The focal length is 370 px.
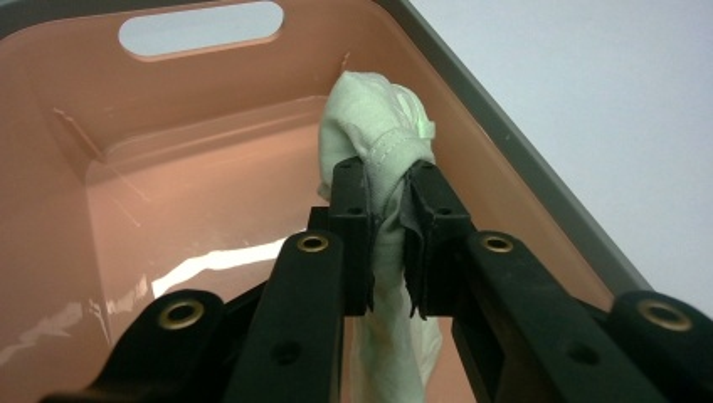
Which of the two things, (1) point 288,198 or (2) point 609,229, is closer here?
(1) point 288,198

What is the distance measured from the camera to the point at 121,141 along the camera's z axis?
218mm

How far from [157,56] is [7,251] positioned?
0.115 metres

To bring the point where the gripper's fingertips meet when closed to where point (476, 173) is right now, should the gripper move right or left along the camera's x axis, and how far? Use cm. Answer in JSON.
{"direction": "right", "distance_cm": 4.7}

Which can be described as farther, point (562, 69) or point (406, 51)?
point (562, 69)

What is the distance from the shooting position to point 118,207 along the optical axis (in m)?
0.202

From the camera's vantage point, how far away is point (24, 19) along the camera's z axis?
0.504 feet

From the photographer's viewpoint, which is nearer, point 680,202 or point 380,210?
point 380,210

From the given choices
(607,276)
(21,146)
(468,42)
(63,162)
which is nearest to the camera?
(607,276)

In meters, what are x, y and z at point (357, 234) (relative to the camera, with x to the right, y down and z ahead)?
(0.000, 0.007, 0.082)

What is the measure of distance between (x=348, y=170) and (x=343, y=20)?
151 mm

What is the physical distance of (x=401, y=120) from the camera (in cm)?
11.0

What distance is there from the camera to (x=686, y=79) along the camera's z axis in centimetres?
35.8

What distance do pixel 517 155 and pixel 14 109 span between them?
0.218 metres

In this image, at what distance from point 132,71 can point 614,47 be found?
1.408 feet

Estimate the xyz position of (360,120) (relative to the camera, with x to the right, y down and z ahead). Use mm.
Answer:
(1, -24, 109)

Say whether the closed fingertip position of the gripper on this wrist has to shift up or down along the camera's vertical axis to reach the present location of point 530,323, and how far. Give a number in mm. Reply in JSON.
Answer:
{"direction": "down", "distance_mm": 17}

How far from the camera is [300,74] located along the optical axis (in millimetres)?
241

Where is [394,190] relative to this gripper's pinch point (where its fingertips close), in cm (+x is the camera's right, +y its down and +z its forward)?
(0.0, -0.5, -1.1)

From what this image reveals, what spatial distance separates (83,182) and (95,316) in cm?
7.8

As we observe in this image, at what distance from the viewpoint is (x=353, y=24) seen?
216 millimetres

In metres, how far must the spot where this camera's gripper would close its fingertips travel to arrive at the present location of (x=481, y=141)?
0.078

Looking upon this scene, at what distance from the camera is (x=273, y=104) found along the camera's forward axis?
0.251 meters

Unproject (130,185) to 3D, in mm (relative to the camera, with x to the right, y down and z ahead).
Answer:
(-131, -9, 209)

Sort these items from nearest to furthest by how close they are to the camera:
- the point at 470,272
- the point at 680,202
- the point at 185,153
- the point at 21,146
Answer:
the point at 470,272 → the point at 21,146 → the point at 185,153 → the point at 680,202

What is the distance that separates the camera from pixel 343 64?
0.788 feet

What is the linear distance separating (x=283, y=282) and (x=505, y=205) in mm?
128
